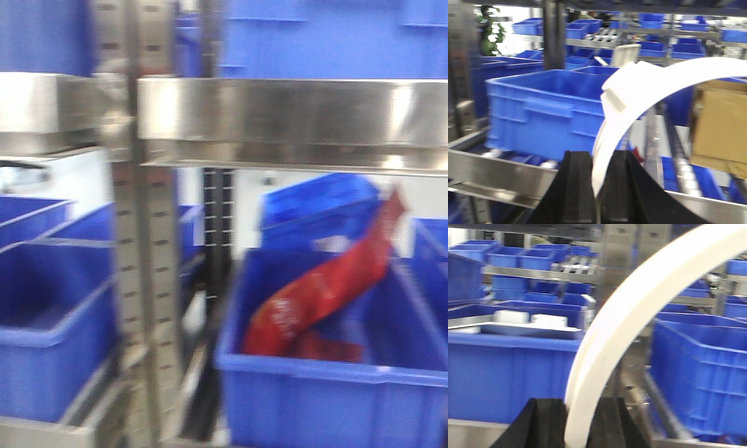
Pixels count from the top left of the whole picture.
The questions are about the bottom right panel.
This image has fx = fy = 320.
- distance camera the surface at (547, 226)
[mm] Answer in JSON.
- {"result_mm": 1104}
- distance camera the curved white PVC pipe @ (642, 292)
[mm] Answer in JSON.
- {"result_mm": 92}
- distance camera the blue bin @ (481, 369)
[mm] Answer in JSON.
- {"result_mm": 528}
- distance camera the surface at (680, 417)
[mm] Answer in JSON.
- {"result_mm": 634}
- distance camera the surface at (537, 225)
[mm] Answer in JSON.
- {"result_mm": 1082}
- distance camera the surface at (467, 420)
[mm] Answer in JSON.
- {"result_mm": 541}
- Which has the larger depth value, the surface at (698, 356) or the surface at (613, 321)? Answer in JSON.
- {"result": "surface at (698, 356)"}
